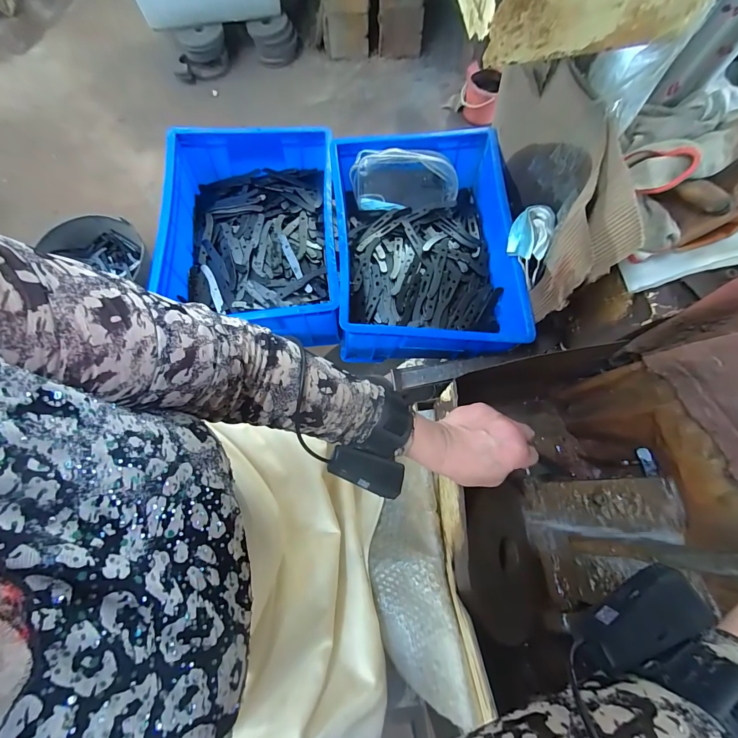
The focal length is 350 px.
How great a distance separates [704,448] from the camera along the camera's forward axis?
0.35 metres

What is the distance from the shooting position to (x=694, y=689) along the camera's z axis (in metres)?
0.19

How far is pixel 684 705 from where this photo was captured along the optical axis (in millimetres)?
181

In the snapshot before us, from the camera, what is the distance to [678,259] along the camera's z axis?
0.42 metres

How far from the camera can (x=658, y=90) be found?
0.44 m

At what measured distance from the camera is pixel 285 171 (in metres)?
0.73

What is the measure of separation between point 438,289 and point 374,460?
415 mm

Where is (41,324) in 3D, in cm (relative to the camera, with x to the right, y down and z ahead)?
(-16.1, -2.1, 16.6)

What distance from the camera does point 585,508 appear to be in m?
0.46

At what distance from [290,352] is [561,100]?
49.3cm

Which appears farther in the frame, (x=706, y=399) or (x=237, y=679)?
(x=706, y=399)

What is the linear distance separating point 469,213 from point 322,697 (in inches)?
33.22

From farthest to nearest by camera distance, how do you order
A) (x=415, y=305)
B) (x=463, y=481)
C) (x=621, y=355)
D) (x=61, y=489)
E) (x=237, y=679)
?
(x=415, y=305) → (x=621, y=355) → (x=463, y=481) → (x=237, y=679) → (x=61, y=489)

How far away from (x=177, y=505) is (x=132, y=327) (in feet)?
0.36

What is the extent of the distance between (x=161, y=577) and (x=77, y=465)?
7.4 cm

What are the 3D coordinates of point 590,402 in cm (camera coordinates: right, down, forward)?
(32.4, 5.1, 52.4)

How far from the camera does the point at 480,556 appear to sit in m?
0.46

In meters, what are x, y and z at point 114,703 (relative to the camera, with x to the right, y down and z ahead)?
(-0.116, 0.153, 0.150)

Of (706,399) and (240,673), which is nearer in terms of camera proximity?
(240,673)

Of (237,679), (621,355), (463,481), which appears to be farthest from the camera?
(621,355)

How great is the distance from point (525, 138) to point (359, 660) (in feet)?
2.69

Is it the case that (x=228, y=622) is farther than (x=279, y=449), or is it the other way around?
(x=279, y=449)

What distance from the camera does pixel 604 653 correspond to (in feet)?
0.64
